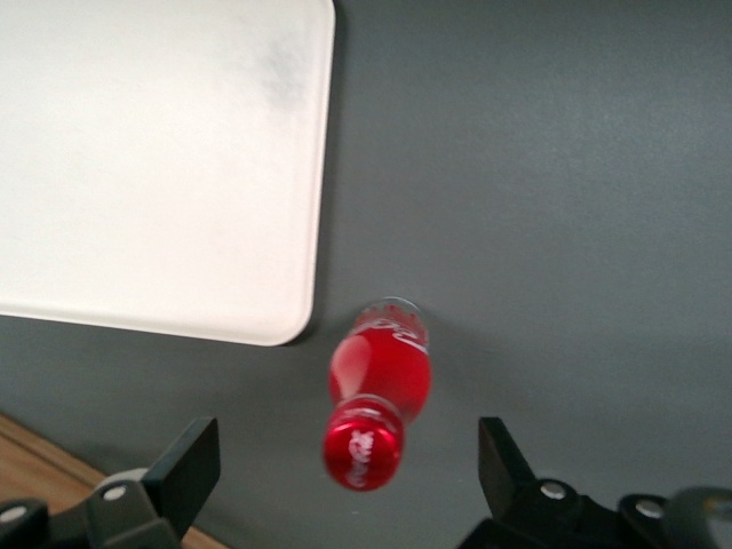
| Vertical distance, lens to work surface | 32 cm |
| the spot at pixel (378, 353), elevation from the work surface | 12 cm |
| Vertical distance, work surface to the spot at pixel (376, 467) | 18 cm |
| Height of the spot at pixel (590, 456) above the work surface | 0 cm |
